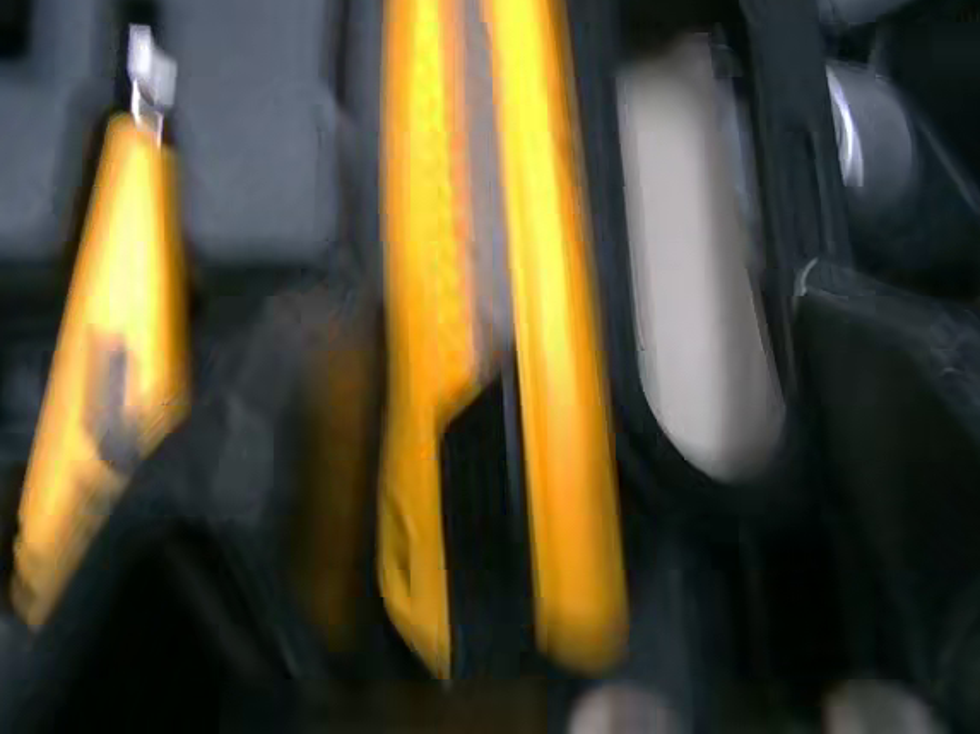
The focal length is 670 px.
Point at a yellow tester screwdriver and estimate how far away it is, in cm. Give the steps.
Location: (120, 375)
Edges: (64, 320), (187, 348)
Span in the image = sqrt((187 - 64)^2 + (348 - 320)^2) = 126 px
Physical span ≈ 1.9 cm
Depth = focal length * physical span / span in the image = 670 * 1.9 / 126 = 10.1 cm
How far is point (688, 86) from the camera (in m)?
0.114
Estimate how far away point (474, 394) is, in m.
0.087
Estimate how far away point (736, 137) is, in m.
0.111
